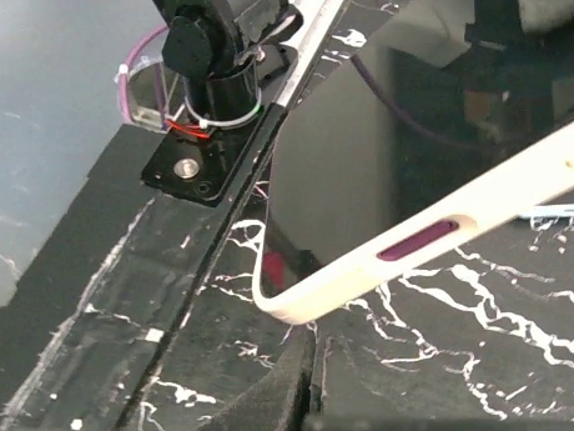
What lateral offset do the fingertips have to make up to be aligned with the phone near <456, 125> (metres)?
right 0.029 metres

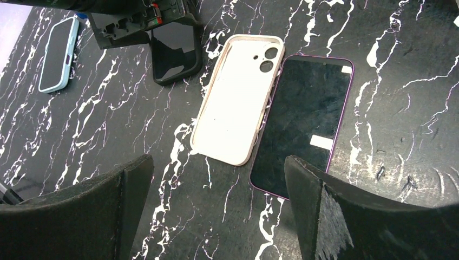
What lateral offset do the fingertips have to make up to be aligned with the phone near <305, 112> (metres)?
right 0.084 metres

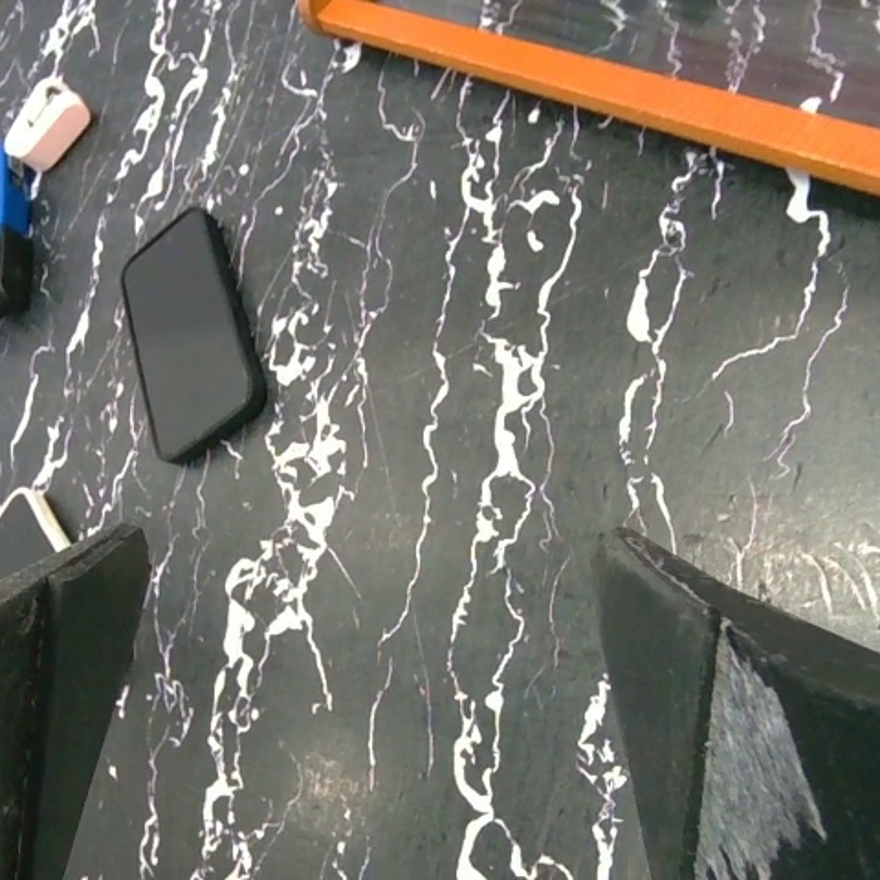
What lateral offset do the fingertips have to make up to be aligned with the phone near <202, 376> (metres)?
left 0.100 metres

